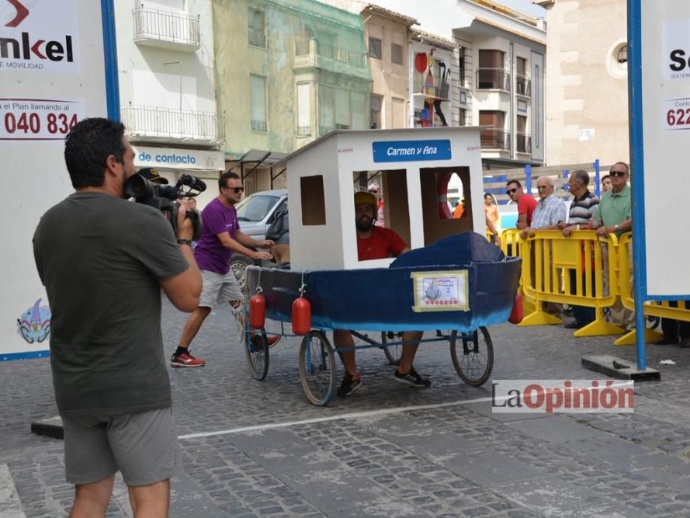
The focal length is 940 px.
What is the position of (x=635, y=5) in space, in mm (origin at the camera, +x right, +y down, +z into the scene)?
(2396, -2095, 7759)

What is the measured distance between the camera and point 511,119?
57.7 m

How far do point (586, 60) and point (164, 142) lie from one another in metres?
15.7

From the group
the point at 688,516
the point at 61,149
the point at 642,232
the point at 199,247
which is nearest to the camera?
the point at 688,516

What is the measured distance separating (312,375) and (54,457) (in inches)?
90.7

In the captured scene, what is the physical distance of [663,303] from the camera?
966 cm

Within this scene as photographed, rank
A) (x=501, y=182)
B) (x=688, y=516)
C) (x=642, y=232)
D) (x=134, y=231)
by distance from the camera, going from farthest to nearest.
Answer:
(x=501, y=182), (x=642, y=232), (x=688, y=516), (x=134, y=231)

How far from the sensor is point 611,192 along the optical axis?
1047 cm

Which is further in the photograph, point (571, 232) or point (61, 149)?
point (571, 232)

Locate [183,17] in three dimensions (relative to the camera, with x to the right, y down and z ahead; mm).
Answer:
(-5994, -8962, 34914)

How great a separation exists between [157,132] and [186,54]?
11.2 ft

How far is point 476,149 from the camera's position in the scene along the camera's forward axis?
7604 millimetres

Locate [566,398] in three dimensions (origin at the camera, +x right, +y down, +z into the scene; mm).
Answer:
(1709, 1070, 7236)

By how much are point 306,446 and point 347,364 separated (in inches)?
60.8

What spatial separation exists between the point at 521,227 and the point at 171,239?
32.5 ft

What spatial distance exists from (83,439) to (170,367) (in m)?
6.10

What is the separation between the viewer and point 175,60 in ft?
115

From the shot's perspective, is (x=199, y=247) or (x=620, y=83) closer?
(x=199, y=247)

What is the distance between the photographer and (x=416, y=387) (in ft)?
25.9

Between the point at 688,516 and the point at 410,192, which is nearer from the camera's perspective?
the point at 688,516

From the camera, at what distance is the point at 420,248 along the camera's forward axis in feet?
22.8

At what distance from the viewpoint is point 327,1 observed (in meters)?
45.6

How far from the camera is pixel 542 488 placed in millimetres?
5030
